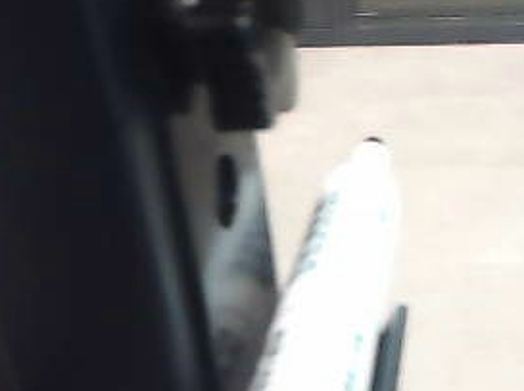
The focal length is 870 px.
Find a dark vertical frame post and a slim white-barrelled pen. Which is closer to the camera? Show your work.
Dark vertical frame post: pixel (20, 112), depth ~ 8.1 cm
Slim white-barrelled pen: pixel (321, 365), depth ~ 10.9 cm
Comparison: 8.1 < 10.9
Answer: dark vertical frame post
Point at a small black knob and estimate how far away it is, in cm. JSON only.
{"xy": [219, 6], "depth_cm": 8.5}
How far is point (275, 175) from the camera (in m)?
1.775
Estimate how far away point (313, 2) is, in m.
2.205
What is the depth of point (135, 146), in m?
0.083
